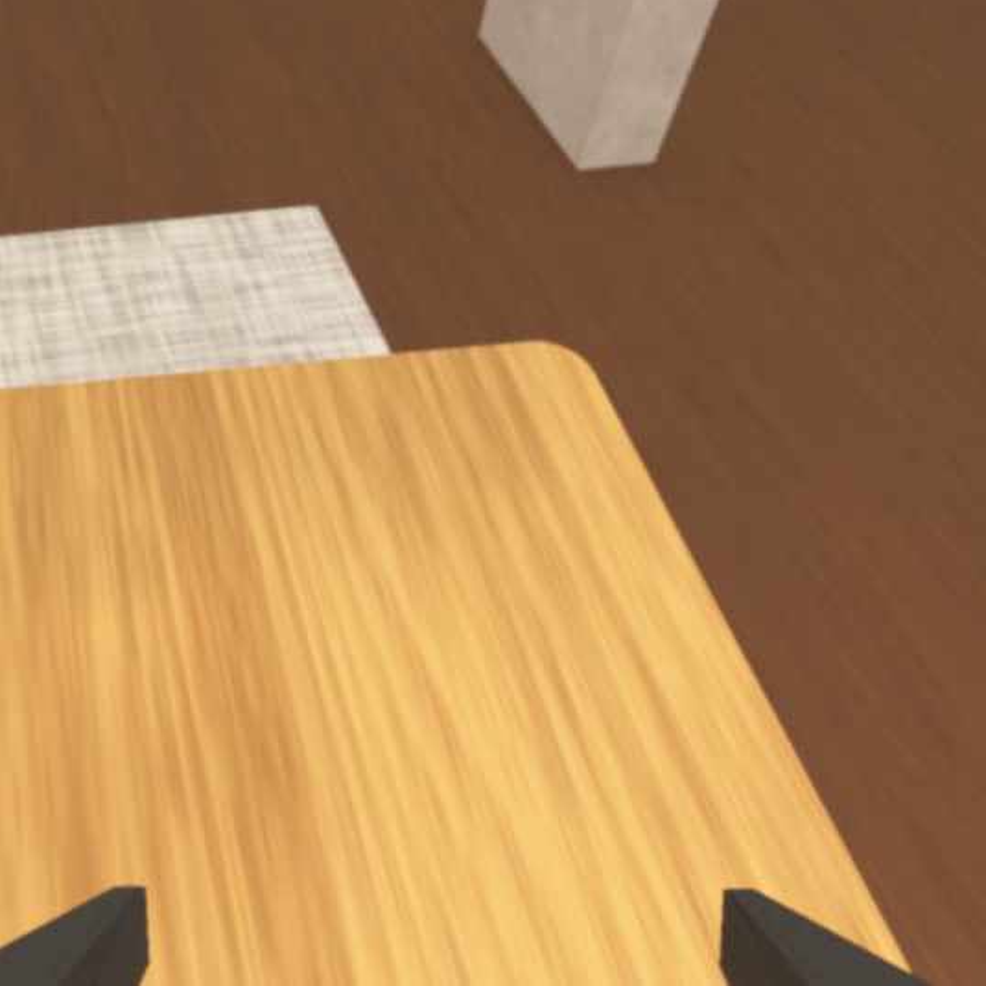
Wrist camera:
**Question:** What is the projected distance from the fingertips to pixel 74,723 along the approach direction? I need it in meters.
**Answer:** 0.079 m.

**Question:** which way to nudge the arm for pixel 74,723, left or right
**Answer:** Left.

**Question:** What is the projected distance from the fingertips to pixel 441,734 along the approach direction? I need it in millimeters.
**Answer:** 93 mm.

